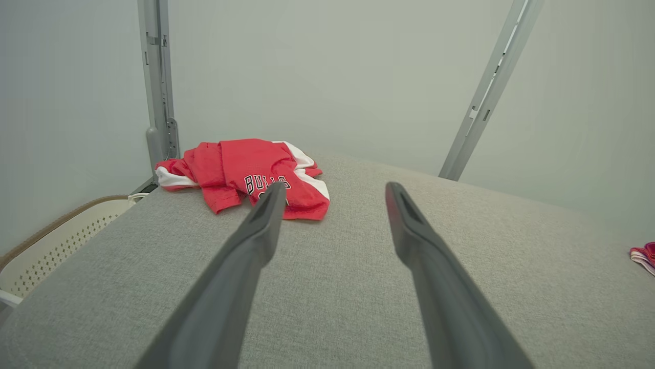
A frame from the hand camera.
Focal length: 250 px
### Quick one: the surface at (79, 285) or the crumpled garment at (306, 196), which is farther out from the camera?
The crumpled garment at (306, 196).

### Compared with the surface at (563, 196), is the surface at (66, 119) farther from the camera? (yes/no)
No.

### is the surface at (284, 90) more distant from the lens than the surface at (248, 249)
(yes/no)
Yes.

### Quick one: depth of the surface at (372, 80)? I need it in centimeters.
77 centimeters.

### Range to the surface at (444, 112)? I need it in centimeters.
78 centimeters.

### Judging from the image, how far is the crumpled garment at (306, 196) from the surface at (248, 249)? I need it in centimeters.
27 centimeters.

